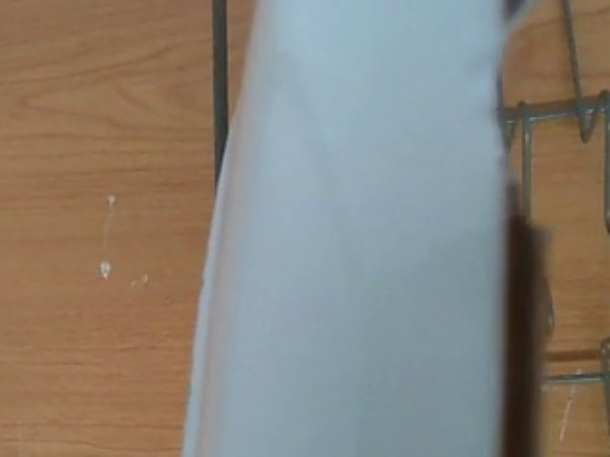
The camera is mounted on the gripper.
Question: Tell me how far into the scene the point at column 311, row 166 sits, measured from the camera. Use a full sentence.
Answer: The point at column 311, row 166 appears at a camera distance of 6.7 cm.

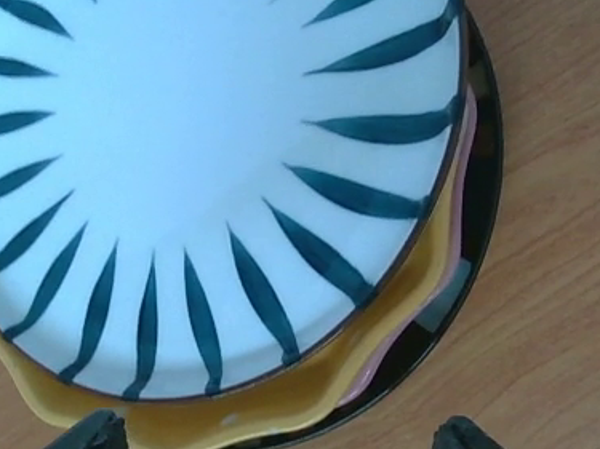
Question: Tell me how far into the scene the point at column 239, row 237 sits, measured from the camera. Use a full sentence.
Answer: The point at column 239, row 237 appears at a camera distance of 19.9 cm.

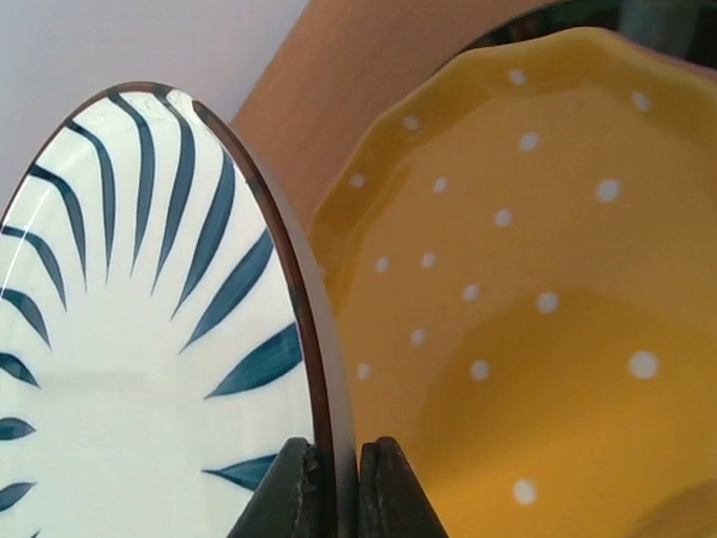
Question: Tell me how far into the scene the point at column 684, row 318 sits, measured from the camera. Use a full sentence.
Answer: The point at column 684, row 318 appears at a camera distance of 14.4 cm.

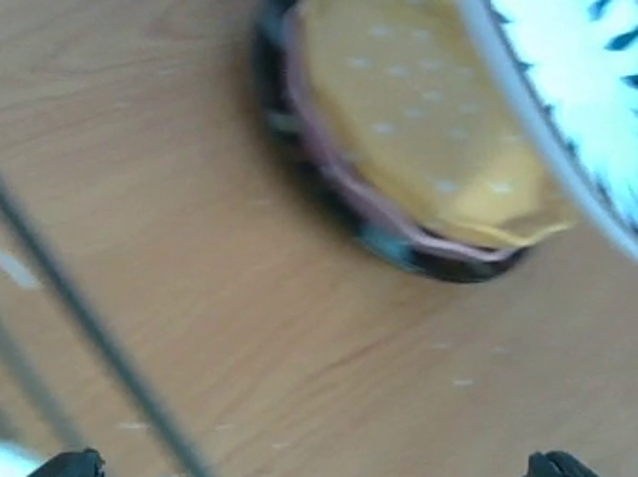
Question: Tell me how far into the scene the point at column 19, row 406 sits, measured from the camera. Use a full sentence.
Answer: The point at column 19, row 406 appears at a camera distance of 27.6 cm.

